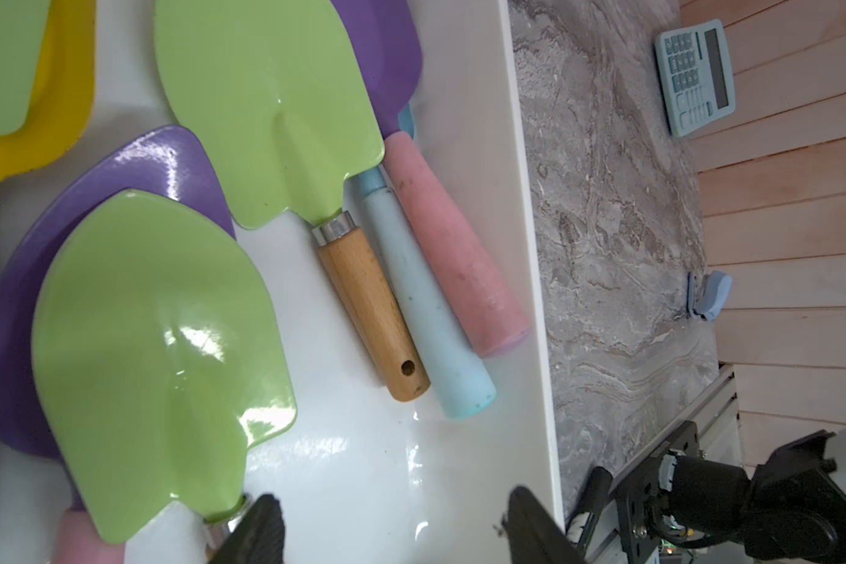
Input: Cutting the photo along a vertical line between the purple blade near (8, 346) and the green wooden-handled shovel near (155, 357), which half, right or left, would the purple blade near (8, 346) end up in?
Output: left
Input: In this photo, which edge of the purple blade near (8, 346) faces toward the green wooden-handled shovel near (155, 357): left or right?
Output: right
